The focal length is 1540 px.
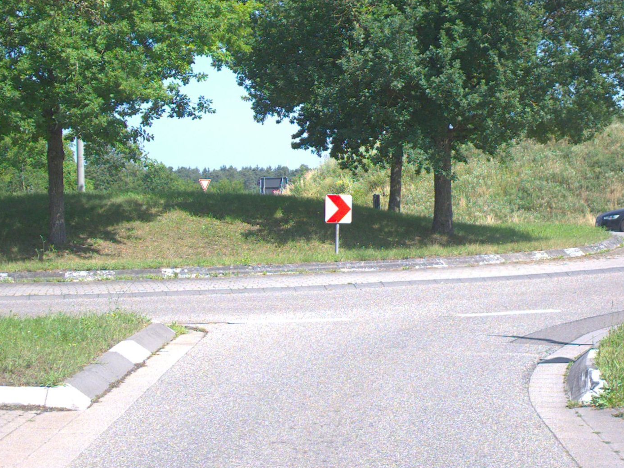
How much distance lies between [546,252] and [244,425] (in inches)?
749

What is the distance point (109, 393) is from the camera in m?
12.1

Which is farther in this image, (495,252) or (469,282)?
(495,252)

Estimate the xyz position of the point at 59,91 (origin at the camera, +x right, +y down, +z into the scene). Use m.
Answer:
(-4.17, -2.34, 25.44)

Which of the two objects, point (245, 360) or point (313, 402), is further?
point (245, 360)

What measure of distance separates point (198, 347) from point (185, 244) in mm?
12773

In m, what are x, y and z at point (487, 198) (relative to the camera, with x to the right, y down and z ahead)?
(7.16, -1.46, 62.70)

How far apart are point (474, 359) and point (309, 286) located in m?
8.93

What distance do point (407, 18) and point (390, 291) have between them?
6414 millimetres

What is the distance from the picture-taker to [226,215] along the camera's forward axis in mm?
31042

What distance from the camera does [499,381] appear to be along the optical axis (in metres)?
13.3

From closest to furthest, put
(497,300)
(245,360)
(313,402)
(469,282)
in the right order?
(313,402) → (245,360) → (497,300) → (469,282)

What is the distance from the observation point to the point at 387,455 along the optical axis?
31.1ft

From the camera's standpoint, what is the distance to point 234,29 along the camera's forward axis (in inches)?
1035

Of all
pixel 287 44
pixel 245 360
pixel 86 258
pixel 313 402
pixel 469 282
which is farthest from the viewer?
pixel 287 44

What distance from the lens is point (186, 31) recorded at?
87.9 ft

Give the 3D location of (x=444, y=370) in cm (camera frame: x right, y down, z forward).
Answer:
(120, 123, 1395)

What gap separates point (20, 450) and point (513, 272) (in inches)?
681

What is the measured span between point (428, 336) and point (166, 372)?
4.19 m

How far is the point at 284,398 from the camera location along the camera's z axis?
1210 centimetres

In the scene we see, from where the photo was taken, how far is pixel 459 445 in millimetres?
9901

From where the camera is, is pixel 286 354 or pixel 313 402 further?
pixel 286 354

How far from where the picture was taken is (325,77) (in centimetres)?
2924
